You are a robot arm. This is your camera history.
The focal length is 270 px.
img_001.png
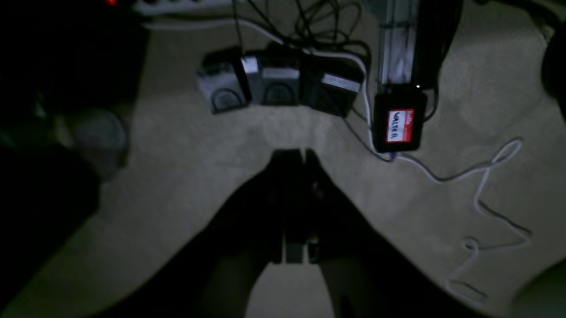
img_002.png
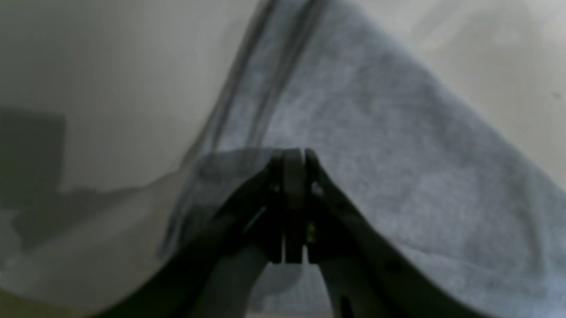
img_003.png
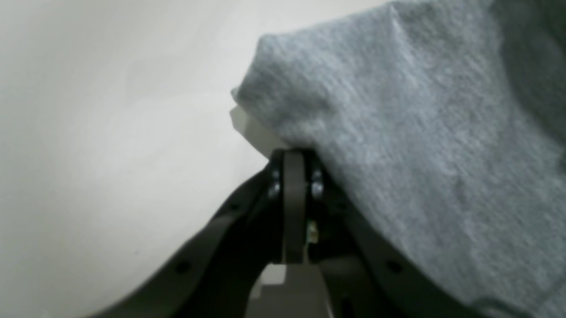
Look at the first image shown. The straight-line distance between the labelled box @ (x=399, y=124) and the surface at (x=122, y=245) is 99.2 centimeters.
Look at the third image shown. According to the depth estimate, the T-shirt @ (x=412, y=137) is 12.2 centimeters from the camera.
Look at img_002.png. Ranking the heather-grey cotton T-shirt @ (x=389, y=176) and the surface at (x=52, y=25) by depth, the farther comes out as the heather-grey cotton T-shirt @ (x=389, y=176).
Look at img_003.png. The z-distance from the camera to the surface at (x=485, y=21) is 14.0 centimeters.
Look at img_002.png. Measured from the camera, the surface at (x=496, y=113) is 17.2 centimeters away.
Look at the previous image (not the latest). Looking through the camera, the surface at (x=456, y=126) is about 14.5 centimeters away.
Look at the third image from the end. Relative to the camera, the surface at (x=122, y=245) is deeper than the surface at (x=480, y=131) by 25.9 centimeters.
